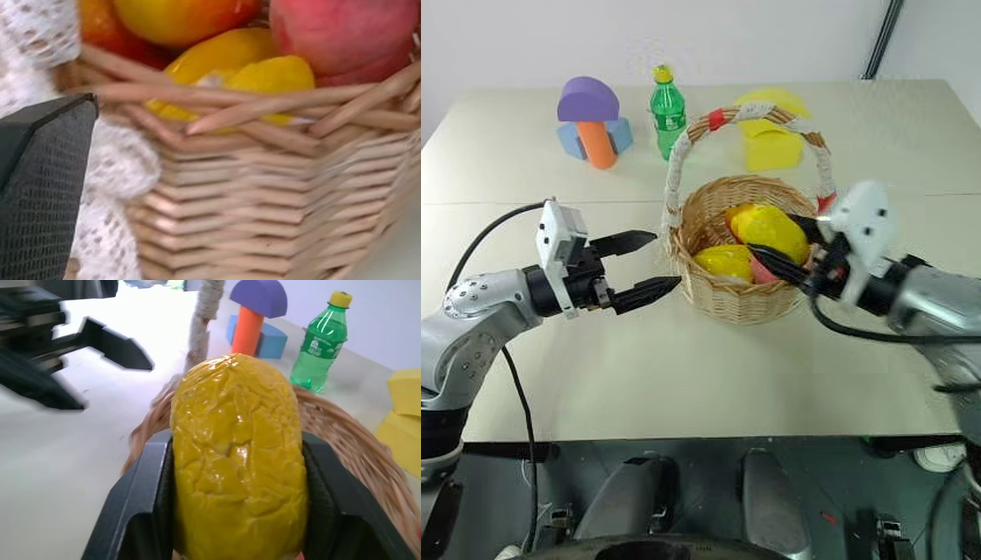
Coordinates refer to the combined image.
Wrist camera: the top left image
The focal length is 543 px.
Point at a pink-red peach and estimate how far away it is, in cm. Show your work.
Position in the image: (344, 14)
Endpoints: (270, 19), (419, 19)
Span in the image = 419 - 270 = 149 px
Real span ≈ 6.3 cm
Depth = focal length × real span / span in the image = 543 × 6.3 / 149 = 23.0 cm
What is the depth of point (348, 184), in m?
0.16
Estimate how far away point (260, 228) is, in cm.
16.2
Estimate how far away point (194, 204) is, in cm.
15.0
